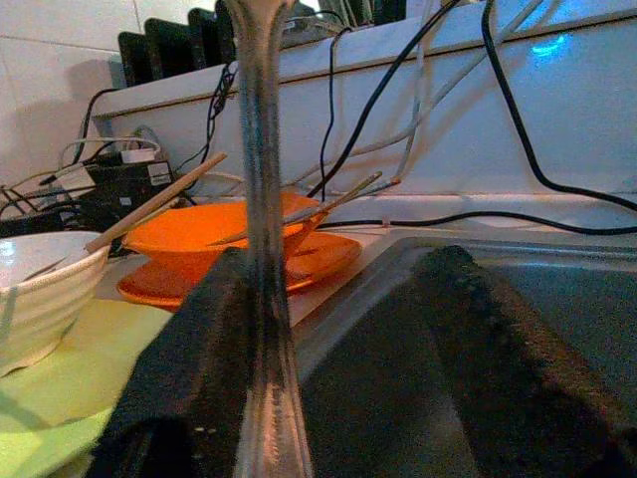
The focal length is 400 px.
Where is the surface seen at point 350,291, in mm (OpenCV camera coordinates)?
(28, 45, 335)

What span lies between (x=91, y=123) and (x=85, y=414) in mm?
712

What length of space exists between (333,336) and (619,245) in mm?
277

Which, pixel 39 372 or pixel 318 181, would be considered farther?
pixel 318 181

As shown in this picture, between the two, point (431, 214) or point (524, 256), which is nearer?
point (524, 256)

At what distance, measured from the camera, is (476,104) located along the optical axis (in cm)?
41.4

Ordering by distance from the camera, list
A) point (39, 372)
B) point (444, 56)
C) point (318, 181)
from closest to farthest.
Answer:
1. point (39, 372)
2. point (444, 56)
3. point (318, 181)

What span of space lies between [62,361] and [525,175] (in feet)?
1.440

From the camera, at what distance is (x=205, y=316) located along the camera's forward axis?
7.1cm

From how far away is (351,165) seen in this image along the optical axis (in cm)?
50.6

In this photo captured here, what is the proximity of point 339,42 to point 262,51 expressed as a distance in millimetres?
423

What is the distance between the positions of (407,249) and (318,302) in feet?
0.439

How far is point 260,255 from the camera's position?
93mm

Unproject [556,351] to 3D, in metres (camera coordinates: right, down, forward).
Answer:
(0.037, 0.018, 0.061)

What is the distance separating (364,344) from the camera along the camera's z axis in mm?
294

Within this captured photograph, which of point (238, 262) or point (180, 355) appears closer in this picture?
point (180, 355)

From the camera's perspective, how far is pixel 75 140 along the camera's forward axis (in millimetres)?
725

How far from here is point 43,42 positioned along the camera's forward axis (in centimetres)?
70.1

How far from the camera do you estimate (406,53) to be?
38.6 centimetres

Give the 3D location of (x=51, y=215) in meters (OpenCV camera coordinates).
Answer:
(-0.325, -0.026, 0.490)

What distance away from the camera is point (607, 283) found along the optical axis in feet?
1.065

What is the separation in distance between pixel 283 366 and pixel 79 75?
2.805 ft

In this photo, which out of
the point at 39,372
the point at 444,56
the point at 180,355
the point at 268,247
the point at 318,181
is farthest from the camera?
the point at 318,181
